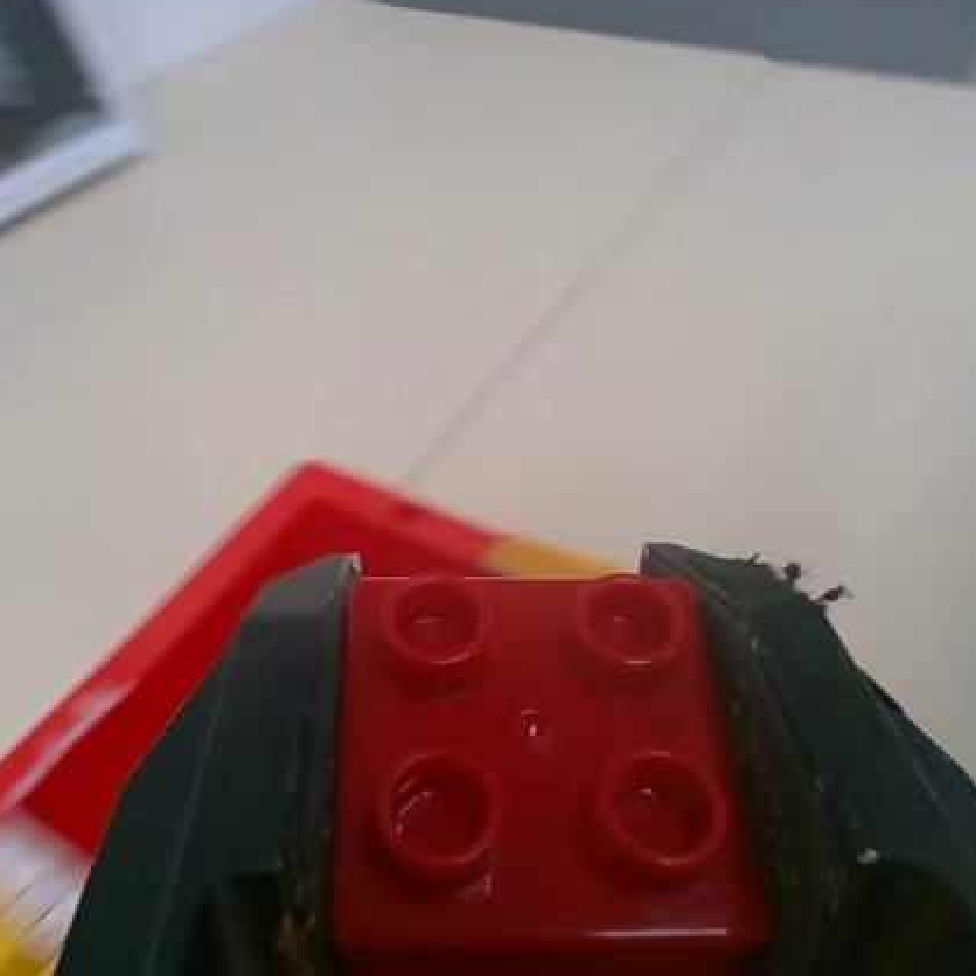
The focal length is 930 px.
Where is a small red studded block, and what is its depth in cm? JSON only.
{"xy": [538, 809], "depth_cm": 6.8}
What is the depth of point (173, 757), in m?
0.065
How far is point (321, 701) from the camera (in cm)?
6.9
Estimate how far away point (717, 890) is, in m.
0.065
